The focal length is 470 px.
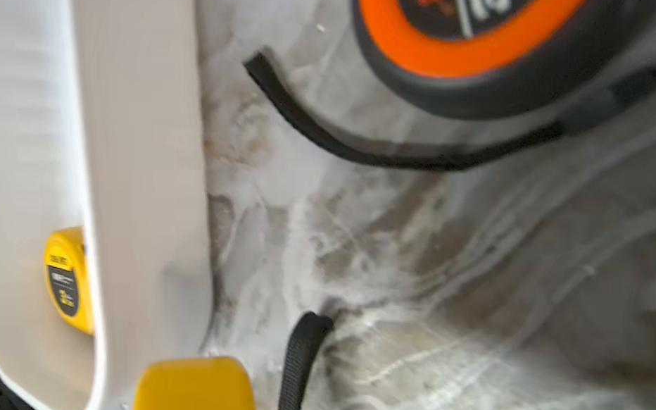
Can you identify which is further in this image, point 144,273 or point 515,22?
point 144,273

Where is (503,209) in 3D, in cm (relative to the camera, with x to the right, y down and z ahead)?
(4.3, 0.2, 13.9)

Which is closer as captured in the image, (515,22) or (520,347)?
(515,22)

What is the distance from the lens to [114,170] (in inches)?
5.94

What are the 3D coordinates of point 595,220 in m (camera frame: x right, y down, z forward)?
(0.059, 0.005, 0.129)

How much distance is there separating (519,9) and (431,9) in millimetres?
16

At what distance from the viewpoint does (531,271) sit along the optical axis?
0.14 metres

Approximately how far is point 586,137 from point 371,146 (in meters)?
0.05

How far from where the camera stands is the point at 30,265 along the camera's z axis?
0.843ft

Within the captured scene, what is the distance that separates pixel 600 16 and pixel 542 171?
4.4 cm

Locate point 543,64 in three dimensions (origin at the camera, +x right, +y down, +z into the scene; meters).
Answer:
(0.036, -0.022, 0.101)

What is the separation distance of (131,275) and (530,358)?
122 millimetres

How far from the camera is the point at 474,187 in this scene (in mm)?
143

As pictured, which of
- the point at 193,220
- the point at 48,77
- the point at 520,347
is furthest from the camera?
the point at 48,77

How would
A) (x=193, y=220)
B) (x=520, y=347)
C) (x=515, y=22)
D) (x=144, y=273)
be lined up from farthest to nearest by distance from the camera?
(x=193, y=220), (x=144, y=273), (x=520, y=347), (x=515, y=22)

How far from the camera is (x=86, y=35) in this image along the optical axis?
0.14 m

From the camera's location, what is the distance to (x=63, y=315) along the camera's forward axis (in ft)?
0.81

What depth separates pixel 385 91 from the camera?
15.7 cm

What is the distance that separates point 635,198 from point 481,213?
3.1 centimetres

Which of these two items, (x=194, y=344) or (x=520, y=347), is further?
(x=194, y=344)

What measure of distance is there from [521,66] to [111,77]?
0.12m

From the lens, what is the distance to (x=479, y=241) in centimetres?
14.3

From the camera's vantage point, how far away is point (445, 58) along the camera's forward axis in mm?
107
